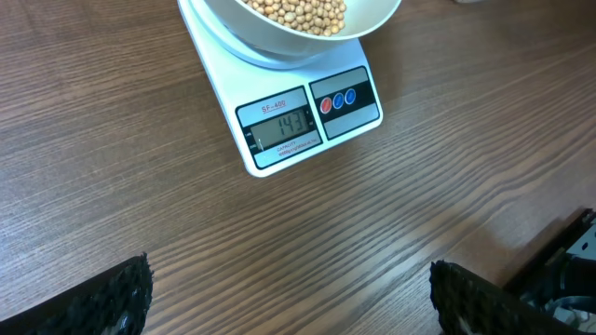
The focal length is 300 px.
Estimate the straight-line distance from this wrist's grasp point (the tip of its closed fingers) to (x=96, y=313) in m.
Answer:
0.05

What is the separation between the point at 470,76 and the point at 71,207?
44.6 cm

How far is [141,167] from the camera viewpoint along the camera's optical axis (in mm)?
233

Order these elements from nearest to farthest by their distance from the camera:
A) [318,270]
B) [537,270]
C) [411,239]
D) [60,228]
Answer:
[60,228], [318,270], [411,239], [537,270]

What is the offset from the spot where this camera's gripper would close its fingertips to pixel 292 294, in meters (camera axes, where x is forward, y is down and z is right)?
(0.175, 0.079, -0.004)

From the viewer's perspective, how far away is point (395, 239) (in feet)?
1.04

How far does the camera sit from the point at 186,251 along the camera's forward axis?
24.0cm

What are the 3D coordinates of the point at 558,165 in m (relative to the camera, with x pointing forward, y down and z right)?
(0.441, -0.005, 0.383)

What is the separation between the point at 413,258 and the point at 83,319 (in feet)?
1.04

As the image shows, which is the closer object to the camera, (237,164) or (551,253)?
(237,164)

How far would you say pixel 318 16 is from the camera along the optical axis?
0.803 feet

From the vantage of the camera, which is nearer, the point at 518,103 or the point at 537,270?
the point at 537,270

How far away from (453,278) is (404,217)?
0.25 meters

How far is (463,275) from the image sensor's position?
0.276 feet

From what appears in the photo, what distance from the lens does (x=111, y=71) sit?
0.23 meters

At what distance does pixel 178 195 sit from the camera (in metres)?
0.24

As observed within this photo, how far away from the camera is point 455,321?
3.38 inches

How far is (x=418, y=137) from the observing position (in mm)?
343

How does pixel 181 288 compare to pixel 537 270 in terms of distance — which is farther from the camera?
pixel 537 270

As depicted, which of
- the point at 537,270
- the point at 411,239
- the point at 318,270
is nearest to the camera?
the point at 318,270

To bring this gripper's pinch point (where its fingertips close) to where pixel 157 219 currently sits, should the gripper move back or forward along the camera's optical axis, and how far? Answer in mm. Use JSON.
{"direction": "forward", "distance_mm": 139}

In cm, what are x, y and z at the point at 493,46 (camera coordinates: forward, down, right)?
(41.0, -16.8, 26.6)

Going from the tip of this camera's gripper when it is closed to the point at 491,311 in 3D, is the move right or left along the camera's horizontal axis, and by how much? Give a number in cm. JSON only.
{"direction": "right", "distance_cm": 4.7}

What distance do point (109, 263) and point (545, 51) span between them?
61.8cm

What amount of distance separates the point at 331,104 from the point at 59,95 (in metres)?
0.21

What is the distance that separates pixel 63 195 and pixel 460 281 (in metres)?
0.25

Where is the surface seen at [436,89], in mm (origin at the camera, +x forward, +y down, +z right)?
(361, -94, 165)
